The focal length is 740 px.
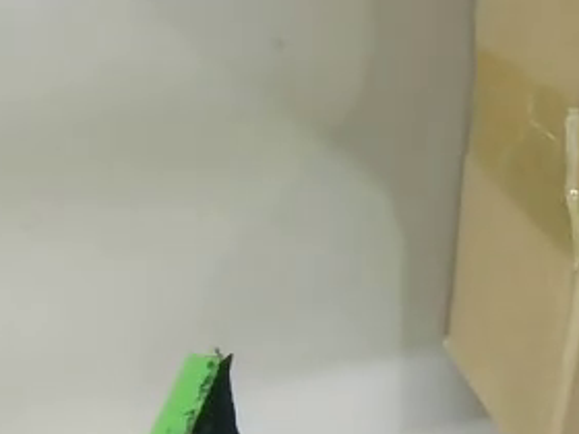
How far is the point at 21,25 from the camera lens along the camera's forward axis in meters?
0.22

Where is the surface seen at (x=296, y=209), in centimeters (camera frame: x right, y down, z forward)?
(0.2, -0.3, 26.1)

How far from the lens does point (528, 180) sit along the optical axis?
212 millimetres

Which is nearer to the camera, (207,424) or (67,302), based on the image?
(207,424)

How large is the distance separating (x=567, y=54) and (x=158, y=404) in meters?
0.19

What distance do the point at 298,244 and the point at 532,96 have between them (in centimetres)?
10.1

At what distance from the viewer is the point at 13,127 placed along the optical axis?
0.743 feet

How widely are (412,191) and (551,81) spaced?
87 millimetres

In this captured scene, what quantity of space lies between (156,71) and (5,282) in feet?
0.29

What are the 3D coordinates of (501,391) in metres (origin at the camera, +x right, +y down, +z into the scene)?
(0.071, 0.060, 0.242)

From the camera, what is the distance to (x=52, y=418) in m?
0.27

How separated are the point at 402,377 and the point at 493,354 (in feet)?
0.19

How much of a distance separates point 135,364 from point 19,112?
9.9cm

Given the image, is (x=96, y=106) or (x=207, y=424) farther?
(x=96, y=106)

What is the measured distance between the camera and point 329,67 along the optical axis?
0.806ft

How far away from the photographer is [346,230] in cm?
26.8

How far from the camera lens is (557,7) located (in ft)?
0.60

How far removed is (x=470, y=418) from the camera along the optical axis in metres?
0.32

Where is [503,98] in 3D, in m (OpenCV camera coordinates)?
(0.067, -0.038, 0.227)

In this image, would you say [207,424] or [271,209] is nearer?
[207,424]

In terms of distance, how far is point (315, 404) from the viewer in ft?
0.96
